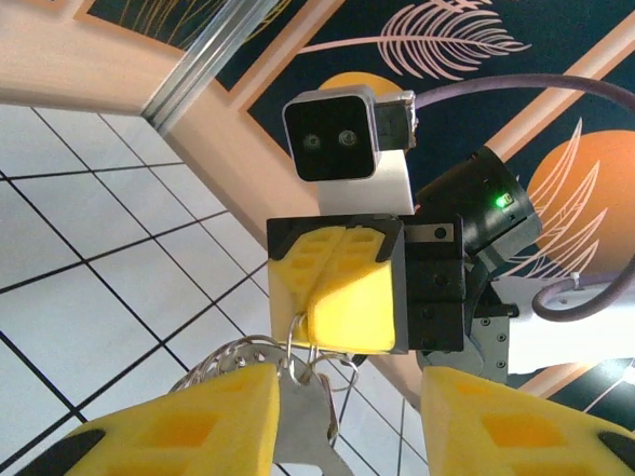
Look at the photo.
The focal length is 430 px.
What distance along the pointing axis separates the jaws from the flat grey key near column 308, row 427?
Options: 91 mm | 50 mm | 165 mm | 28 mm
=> 28 mm
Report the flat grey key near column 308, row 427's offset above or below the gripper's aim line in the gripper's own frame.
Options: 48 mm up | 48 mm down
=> 48 mm down
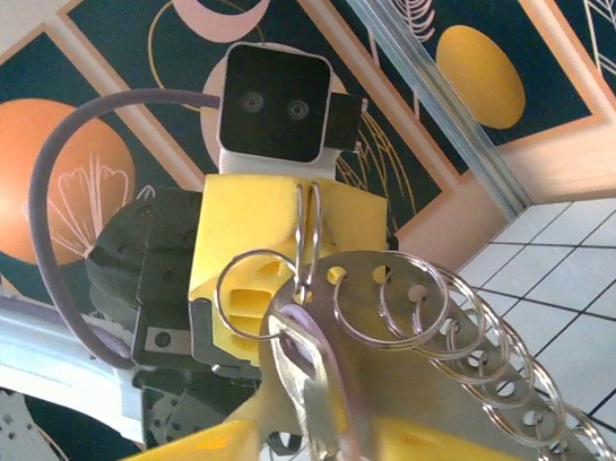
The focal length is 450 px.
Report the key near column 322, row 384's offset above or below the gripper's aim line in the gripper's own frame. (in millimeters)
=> 13 mm up.
